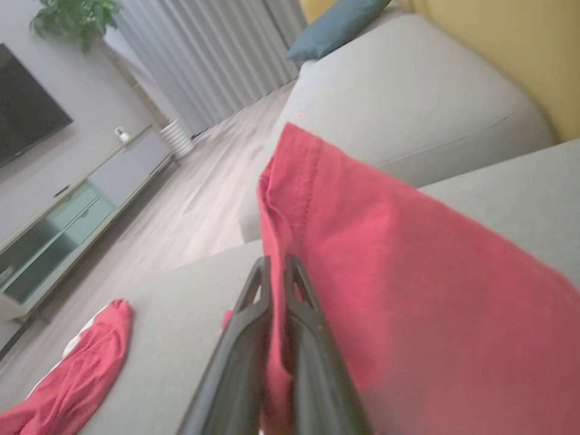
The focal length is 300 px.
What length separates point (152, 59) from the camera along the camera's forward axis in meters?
3.61

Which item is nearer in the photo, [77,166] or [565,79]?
[565,79]

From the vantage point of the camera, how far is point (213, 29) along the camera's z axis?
10.950 ft

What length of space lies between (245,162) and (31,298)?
61.65 inches

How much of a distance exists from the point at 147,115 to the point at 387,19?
285.3cm

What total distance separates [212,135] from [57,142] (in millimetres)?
1529

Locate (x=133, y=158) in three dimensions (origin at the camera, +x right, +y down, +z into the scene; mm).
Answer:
(-1404, -527, 2635)

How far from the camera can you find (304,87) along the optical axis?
1108 mm

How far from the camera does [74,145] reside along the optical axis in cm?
254.3

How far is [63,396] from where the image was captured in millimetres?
313

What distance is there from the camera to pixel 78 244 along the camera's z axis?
6.590 ft

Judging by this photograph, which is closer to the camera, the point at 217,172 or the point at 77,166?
the point at 217,172

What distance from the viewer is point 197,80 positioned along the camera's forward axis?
3.68m

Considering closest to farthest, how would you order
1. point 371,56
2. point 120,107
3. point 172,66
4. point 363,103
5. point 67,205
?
point 363,103
point 371,56
point 67,205
point 120,107
point 172,66

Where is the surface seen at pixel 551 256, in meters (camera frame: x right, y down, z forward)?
(0.178, 0.026, 0.204)

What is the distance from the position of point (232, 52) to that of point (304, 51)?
7.488 ft

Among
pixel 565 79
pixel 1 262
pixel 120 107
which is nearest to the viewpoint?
pixel 565 79

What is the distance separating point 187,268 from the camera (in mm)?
498

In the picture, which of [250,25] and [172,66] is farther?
[172,66]

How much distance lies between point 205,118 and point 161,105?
554mm

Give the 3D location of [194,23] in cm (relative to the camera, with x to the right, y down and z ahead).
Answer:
(-105.1, -211.8, 334.0)

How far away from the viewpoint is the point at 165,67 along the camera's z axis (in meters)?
3.64

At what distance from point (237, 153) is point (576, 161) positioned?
2.23m
